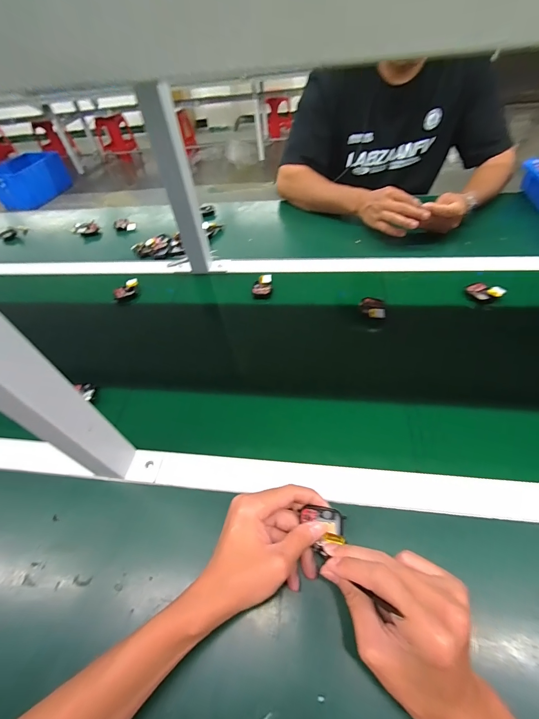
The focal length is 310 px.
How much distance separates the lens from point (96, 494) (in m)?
0.390

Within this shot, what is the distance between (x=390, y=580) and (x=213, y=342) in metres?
0.654

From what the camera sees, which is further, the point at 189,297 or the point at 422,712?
the point at 189,297

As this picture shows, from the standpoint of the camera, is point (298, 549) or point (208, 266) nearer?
point (298, 549)

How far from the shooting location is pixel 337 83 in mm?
709

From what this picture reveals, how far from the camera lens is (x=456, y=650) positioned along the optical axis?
0.203 meters

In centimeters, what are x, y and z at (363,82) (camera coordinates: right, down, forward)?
(21.4, -62.8, 70.7)

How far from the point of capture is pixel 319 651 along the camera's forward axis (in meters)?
0.278

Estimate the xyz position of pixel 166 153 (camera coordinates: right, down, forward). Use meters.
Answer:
(-0.164, -0.328, 0.495)

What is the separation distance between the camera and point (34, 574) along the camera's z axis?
13.15 inches

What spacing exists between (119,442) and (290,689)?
0.958 feet

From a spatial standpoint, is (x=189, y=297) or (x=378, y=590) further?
(x=189, y=297)

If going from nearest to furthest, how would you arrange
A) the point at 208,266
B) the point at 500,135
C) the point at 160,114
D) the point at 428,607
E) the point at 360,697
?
the point at 428,607, the point at 360,697, the point at 160,114, the point at 208,266, the point at 500,135

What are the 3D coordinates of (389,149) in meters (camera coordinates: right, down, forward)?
(0.301, -0.528, 0.782)

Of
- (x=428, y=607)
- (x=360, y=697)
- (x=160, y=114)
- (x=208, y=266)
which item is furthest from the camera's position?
(x=208, y=266)

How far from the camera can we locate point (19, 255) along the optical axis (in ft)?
2.836

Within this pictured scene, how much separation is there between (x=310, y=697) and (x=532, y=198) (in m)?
0.975

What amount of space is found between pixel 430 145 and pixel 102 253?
896 millimetres

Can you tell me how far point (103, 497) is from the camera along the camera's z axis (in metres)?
0.393

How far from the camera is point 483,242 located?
658 mm

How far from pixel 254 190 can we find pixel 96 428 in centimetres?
245.0

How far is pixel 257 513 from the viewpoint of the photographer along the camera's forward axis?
29.0 centimetres

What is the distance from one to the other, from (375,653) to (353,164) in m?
0.943
